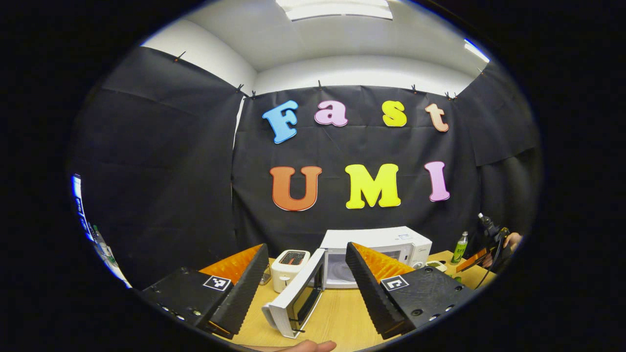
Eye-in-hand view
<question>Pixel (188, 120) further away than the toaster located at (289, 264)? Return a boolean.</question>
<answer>true</answer>
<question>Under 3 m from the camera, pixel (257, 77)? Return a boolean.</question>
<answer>true</answer>
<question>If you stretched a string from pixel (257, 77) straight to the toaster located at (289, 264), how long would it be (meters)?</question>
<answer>2.257 m</answer>
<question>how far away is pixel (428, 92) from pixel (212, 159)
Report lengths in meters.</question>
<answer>1.681 m</answer>
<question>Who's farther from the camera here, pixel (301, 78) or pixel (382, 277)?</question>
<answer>pixel (301, 78)</answer>
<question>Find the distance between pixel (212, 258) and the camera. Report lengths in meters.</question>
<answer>0.673 m</answer>
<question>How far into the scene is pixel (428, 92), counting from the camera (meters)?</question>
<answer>0.819 m</answer>
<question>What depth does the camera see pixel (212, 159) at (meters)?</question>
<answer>0.775 m</answer>
